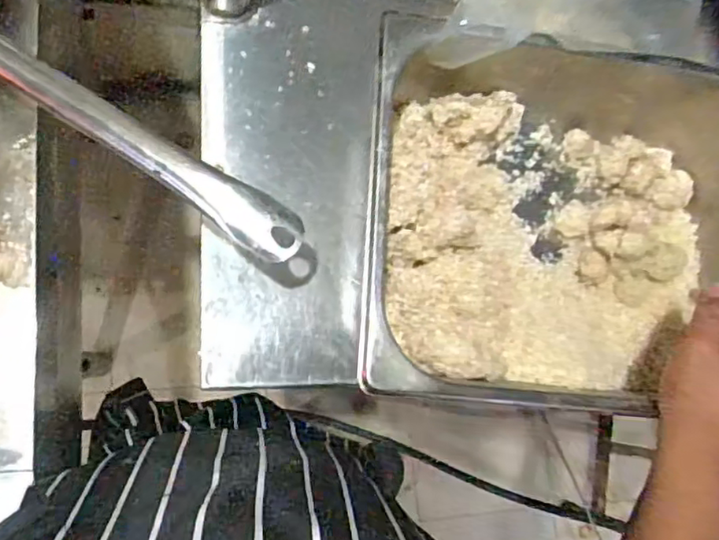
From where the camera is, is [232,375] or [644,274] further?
[644,274]

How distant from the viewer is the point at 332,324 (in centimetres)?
49.6

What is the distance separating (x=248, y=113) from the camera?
512mm

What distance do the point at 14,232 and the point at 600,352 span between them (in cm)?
46.6

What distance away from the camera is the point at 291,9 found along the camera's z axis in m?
0.53

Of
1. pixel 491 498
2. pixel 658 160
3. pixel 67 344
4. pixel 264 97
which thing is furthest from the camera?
pixel 491 498

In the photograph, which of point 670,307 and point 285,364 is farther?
point 670,307

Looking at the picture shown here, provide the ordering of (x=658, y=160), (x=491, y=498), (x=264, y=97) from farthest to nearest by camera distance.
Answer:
(x=491, y=498)
(x=658, y=160)
(x=264, y=97)

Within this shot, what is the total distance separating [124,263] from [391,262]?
8.11 inches

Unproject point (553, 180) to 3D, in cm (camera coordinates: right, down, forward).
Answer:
(16.5, -7.7, 56.4)

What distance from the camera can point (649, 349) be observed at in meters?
0.53

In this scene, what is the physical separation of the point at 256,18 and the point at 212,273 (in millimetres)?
219

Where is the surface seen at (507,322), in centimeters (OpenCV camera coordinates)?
(11.3, 4.1, 49.7)

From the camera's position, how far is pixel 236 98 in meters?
0.51

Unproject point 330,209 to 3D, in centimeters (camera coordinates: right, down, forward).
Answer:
(-2.5, -4.9, 51.0)

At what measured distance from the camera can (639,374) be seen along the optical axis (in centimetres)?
52.6

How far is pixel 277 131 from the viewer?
0.51 metres

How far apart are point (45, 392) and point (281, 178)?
0.25 metres

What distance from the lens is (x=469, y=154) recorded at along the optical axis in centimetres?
51.7

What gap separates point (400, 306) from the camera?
0.49 metres

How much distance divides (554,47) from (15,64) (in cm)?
36.8

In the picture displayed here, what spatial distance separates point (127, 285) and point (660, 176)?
448mm

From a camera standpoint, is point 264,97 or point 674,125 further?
point 674,125
